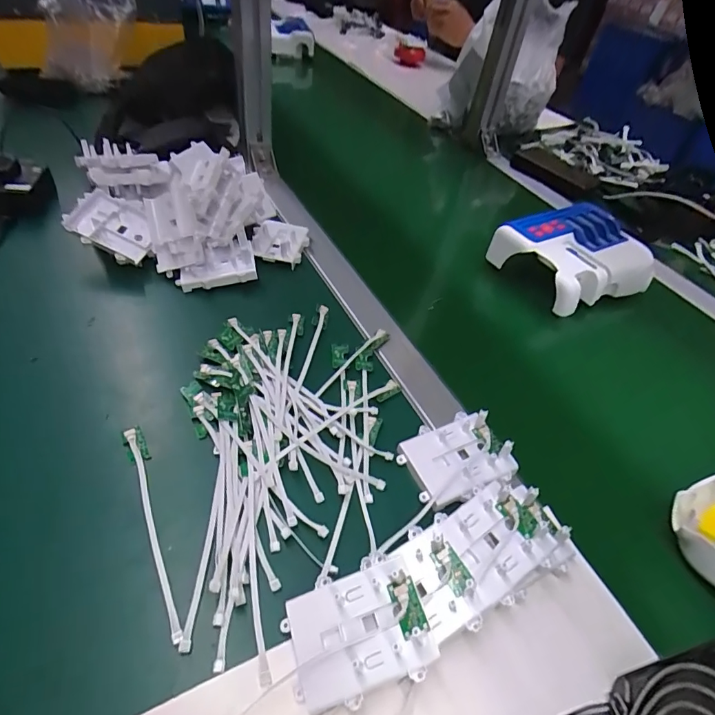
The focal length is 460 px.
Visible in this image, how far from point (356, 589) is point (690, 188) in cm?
83.5

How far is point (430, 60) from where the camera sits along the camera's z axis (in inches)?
49.31

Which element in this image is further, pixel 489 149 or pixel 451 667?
pixel 489 149

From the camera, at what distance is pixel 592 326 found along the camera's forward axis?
0.556 metres

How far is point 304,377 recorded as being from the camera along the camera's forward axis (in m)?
0.416

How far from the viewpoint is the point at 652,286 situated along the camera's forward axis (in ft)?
1.856

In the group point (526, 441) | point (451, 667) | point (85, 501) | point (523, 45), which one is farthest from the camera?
point (523, 45)

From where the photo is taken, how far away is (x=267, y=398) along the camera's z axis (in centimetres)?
39.8

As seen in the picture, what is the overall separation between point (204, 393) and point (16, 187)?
0.378 meters

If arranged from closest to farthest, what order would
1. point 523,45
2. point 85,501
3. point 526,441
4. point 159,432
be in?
point 85,501 → point 159,432 → point 526,441 → point 523,45

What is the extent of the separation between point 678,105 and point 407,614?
9.016ft

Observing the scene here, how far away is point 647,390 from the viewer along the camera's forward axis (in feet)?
1.918

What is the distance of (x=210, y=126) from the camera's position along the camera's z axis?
757 millimetres

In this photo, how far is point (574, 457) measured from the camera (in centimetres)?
62.9

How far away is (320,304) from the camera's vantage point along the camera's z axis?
487mm

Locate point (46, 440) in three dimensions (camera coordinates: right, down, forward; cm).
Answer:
(-24.6, 6.6, 36.4)

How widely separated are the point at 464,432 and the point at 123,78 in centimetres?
86.6

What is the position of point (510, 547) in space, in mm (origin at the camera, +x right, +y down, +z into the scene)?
(105, 130, 315)

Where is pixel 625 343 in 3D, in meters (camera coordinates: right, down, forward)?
(0.330, -0.017, 0.568)

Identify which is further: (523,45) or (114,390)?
(523,45)

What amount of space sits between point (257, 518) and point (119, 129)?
0.628 meters

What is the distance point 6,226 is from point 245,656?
0.497 metres
